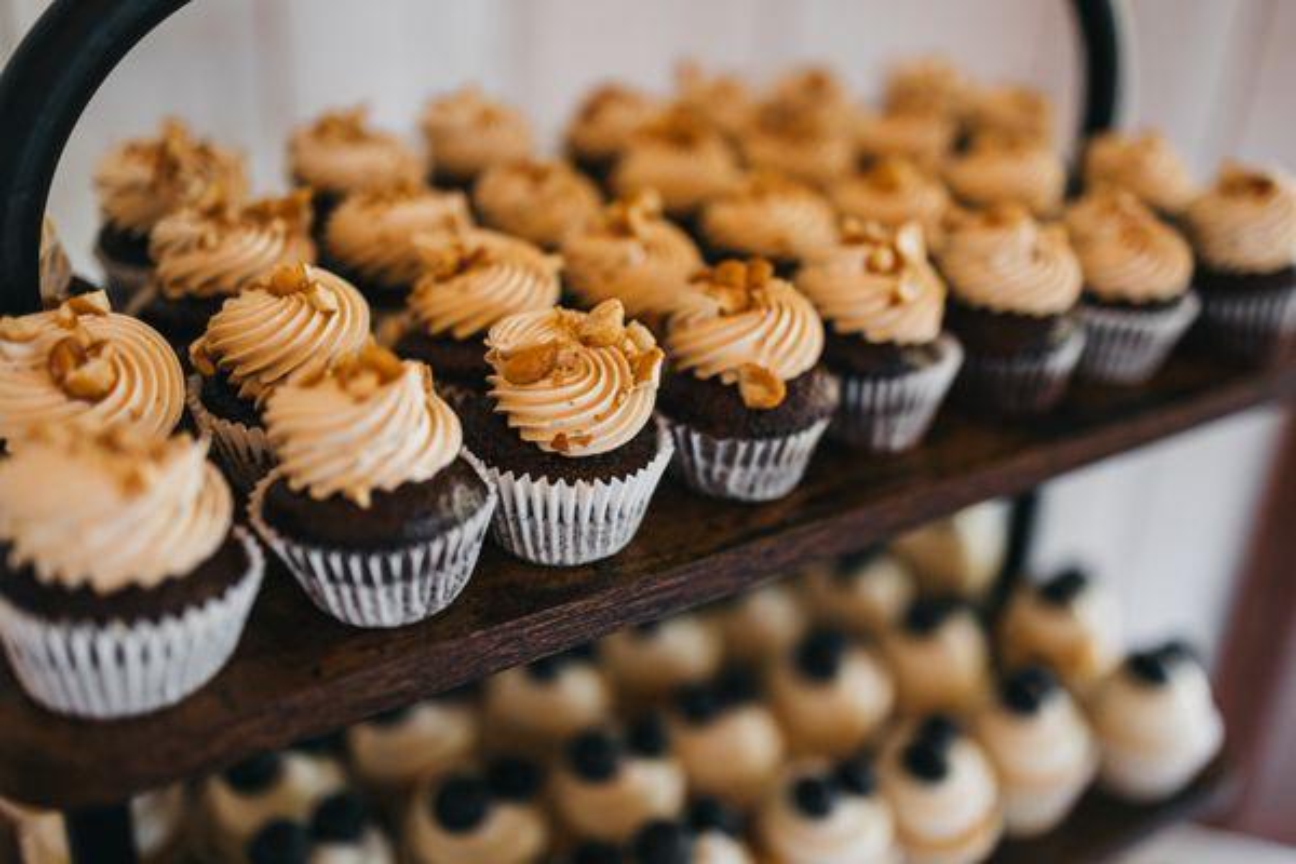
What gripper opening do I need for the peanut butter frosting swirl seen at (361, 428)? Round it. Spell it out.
Four centimetres.
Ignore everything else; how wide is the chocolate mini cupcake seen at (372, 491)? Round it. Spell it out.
Five centimetres.
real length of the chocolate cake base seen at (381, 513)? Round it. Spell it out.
Five centimetres.
